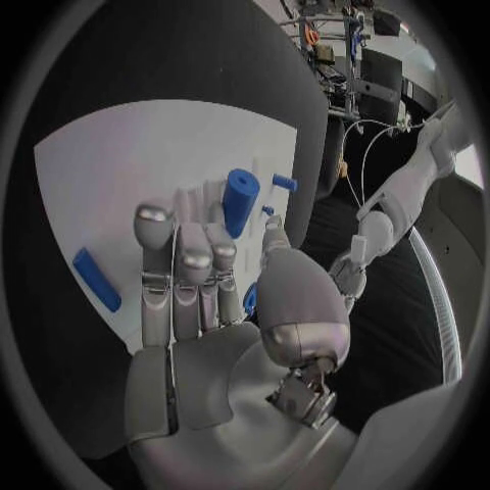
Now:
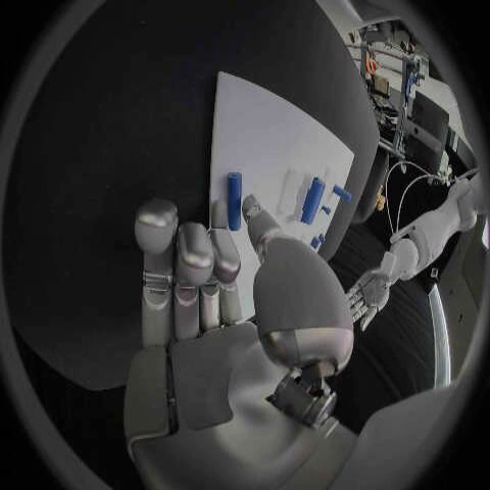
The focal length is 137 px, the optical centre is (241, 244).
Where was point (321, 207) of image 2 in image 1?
[259, 210]
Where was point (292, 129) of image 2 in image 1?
[157, 145]
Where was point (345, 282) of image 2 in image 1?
[322, 258]
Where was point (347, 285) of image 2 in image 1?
[325, 260]
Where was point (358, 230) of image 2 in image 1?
[325, 201]
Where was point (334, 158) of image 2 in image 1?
[260, 146]
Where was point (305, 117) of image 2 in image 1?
[180, 116]
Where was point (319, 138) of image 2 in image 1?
[219, 131]
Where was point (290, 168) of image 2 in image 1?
[177, 197]
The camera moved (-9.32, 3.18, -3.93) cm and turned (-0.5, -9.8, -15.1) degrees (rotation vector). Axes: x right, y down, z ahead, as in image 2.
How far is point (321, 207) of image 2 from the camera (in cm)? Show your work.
Match in image 1: (259, 210)
Lens distortion: too large to triangulate
Depth by eye ≈ 26.1 cm
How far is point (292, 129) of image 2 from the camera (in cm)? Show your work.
Match in image 1: (157, 145)
Lens distortion: too large to triangulate
Depth by eye ≈ 13.4 cm
